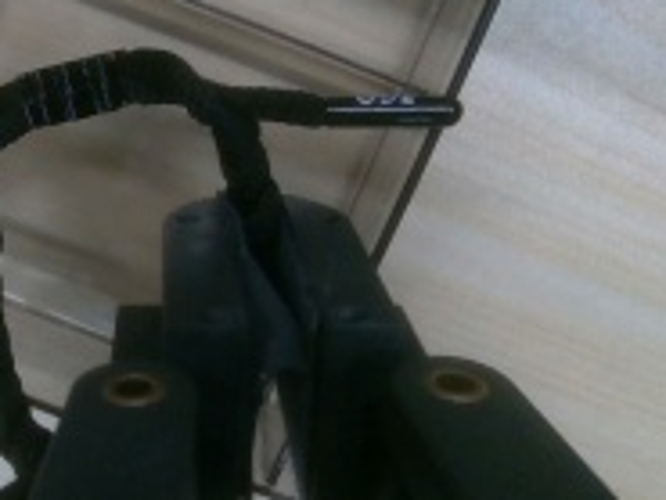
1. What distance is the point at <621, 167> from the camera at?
Around 146mm.
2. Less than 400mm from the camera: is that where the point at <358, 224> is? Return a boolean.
True
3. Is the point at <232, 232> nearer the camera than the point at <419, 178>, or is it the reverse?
The point at <232, 232>.
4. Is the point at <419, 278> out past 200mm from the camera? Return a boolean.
False
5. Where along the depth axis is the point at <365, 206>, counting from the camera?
Around 143mm.
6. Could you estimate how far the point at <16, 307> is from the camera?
Around 140mm.
